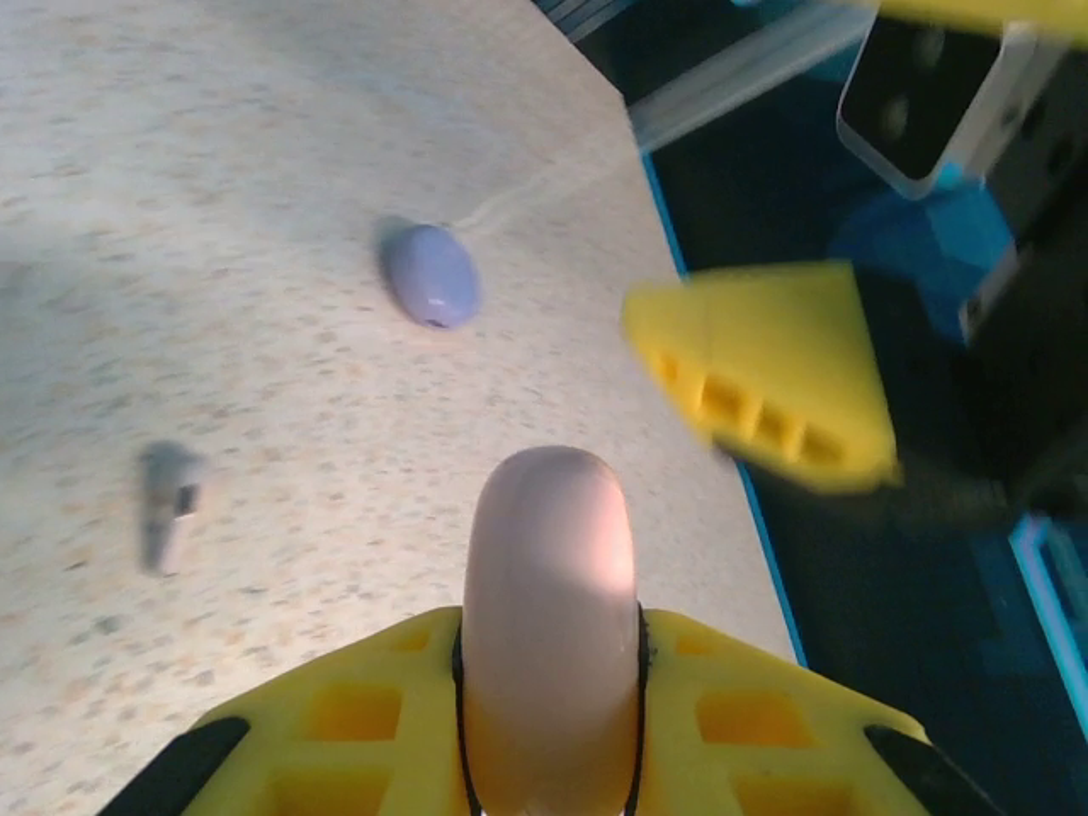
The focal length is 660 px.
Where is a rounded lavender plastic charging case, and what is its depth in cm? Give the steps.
Position in the image: (432, 276)
Endpoints: (408, 227), (457, 325)
Apparent size = sqrt((457 - 408)^2 + (325 - 227)^2) = 110 px
Real size: about 4.8 cm
Distance = focal length * real size / apparent size = 660 * 4.8 / 110 = 28.8 cm
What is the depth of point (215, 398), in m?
0.203
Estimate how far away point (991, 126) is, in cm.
15.6
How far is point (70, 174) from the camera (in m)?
0.187
